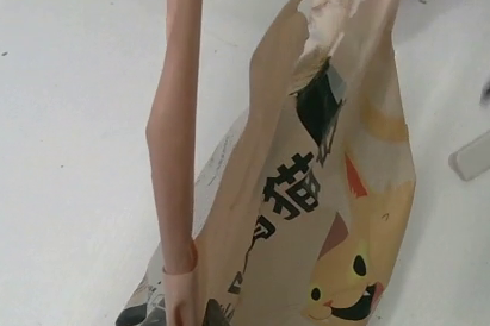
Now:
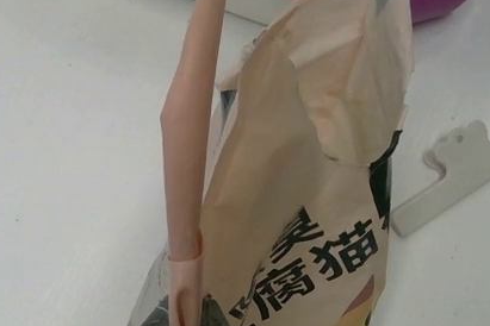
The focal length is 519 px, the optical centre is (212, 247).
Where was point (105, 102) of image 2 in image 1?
[149, 42]
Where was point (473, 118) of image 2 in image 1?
out of view
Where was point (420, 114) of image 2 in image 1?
out of view
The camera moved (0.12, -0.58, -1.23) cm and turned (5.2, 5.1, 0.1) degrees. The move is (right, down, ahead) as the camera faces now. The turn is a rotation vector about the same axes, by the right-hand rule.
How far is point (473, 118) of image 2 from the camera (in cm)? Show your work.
Match in image 1: out of view, so can't triangulate
Estimated depth: about 40.0 cm
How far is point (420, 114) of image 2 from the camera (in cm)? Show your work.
Match in image 1: out of view, so can't triangulate
Estimated depth: about 40.4 cm
